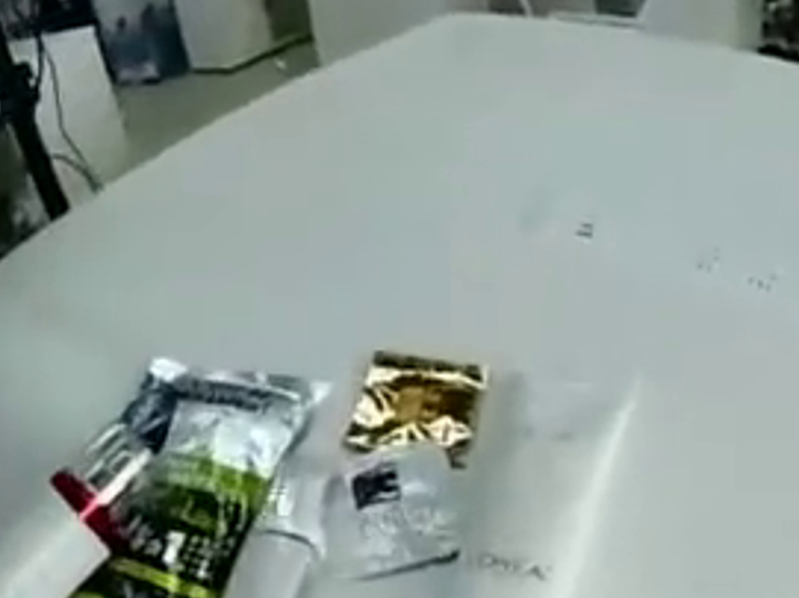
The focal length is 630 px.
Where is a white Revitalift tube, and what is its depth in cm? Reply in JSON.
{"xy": [546, 461], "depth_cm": 27.3}
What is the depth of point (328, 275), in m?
0.416
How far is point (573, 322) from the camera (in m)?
0.358
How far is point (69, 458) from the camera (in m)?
0.314
